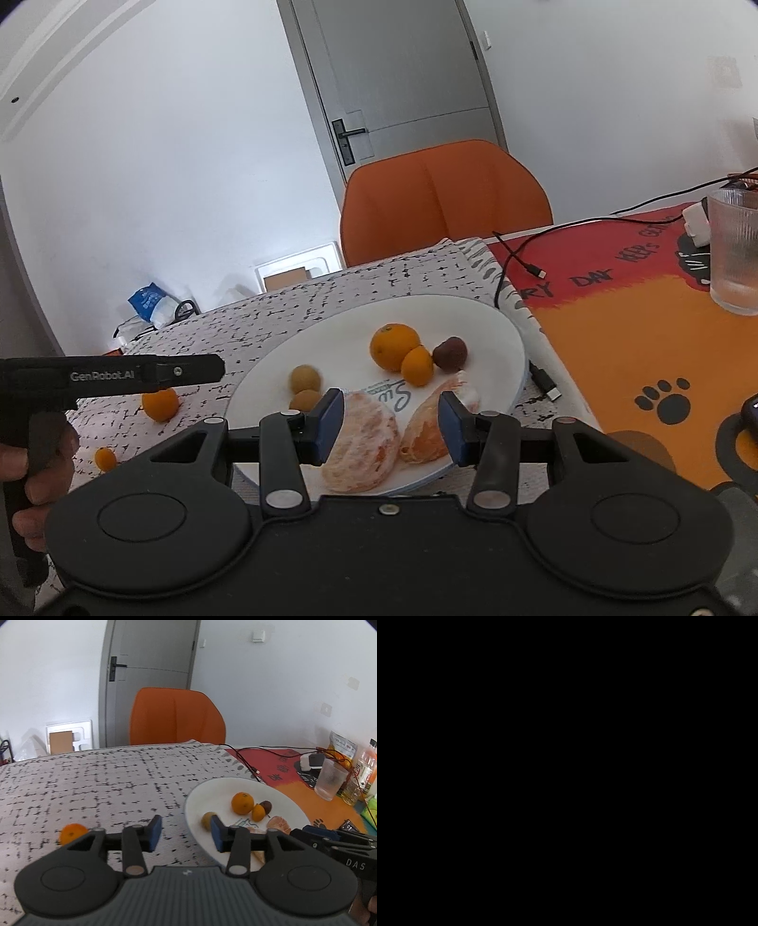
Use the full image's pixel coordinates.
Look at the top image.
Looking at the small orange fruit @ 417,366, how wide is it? approximately 2.5 cm
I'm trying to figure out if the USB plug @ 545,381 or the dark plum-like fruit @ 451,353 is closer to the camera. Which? the USB plug
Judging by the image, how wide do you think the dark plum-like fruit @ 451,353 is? approximately 2.5 cm
